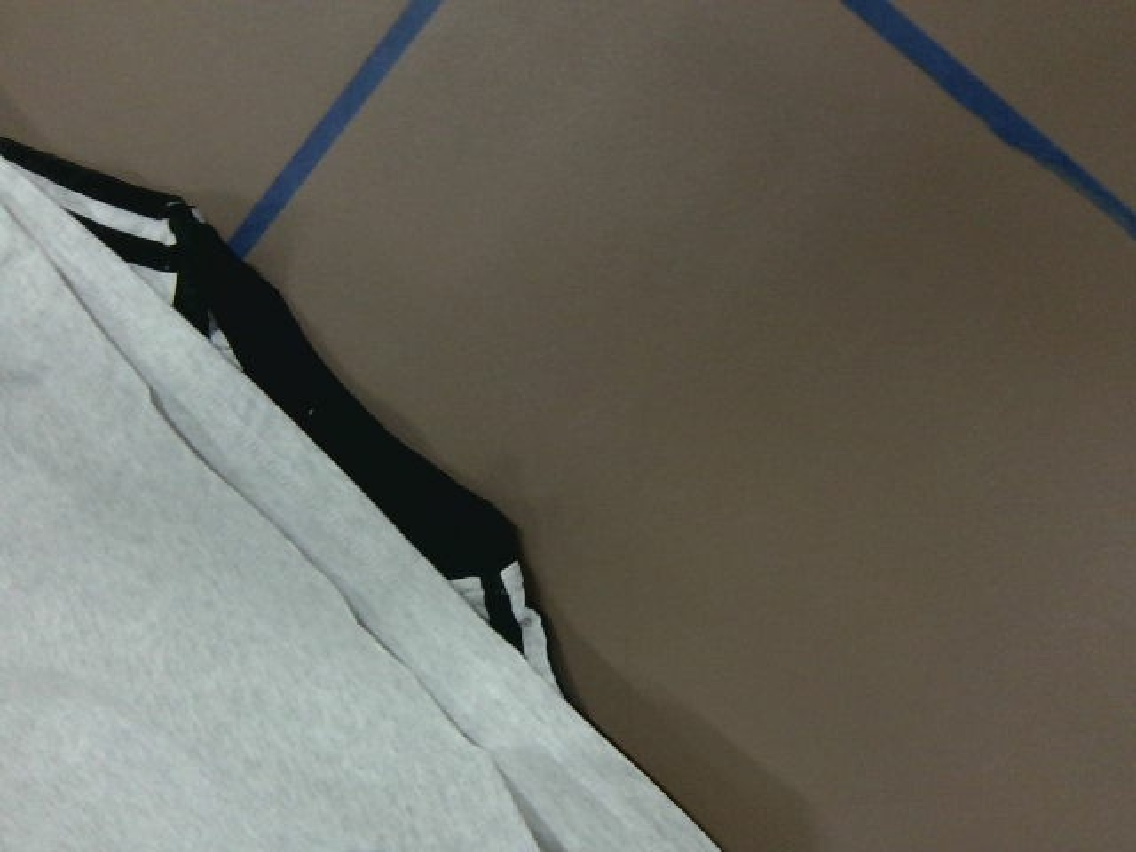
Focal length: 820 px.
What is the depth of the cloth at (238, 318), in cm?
33.5
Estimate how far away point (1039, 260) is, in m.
0.275
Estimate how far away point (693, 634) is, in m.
0.302
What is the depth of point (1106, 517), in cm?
27.5
